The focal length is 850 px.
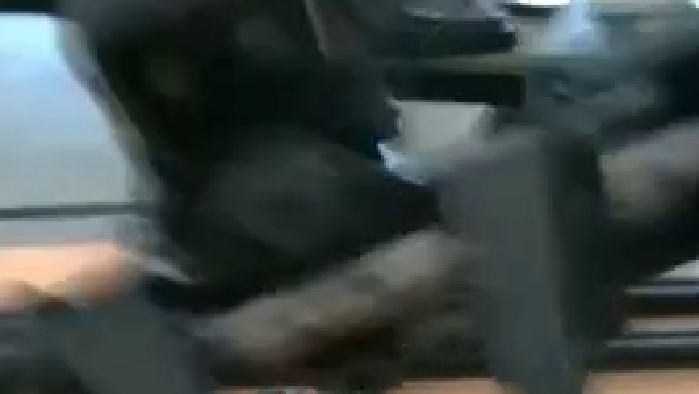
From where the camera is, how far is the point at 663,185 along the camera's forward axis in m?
0.190

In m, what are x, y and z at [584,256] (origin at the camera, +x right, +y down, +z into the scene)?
(0.042, 0.011, 0.160)

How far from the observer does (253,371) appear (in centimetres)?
18.3

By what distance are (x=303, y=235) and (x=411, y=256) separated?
2.4 centimetres

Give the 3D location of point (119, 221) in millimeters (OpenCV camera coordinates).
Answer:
(-652, 70, 2350)

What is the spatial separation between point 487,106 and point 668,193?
708mm

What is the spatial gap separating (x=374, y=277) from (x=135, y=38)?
0.230 feet

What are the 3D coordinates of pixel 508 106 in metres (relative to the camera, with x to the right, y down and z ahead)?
(0.153, -0.087, 0.879)

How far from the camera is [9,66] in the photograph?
131.89 inches

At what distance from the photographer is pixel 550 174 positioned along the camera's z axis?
163mm

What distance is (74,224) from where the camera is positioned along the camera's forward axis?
2329 mm

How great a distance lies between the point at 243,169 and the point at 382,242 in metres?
0.034

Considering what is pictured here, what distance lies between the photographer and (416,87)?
0.869m

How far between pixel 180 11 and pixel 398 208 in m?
0.061

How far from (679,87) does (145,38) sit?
0.110 meters

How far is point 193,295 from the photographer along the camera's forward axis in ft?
0.598

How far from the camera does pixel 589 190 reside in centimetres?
17.1

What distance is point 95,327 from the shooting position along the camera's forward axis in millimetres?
163
